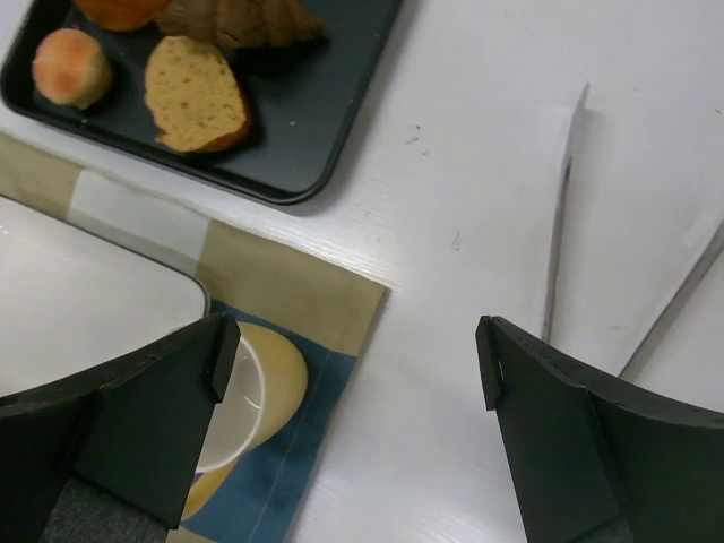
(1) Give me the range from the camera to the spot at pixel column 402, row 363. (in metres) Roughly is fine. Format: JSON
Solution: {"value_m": 0.32}
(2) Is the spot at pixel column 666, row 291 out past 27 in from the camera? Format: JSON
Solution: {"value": false}
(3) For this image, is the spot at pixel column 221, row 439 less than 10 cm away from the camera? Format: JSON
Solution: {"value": false}
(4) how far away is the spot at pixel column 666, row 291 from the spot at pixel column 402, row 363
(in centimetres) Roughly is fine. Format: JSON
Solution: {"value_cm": 18}
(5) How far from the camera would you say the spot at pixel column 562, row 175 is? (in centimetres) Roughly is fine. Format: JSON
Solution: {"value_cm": 32}
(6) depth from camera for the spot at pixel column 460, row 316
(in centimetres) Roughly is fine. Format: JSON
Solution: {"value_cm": 31}
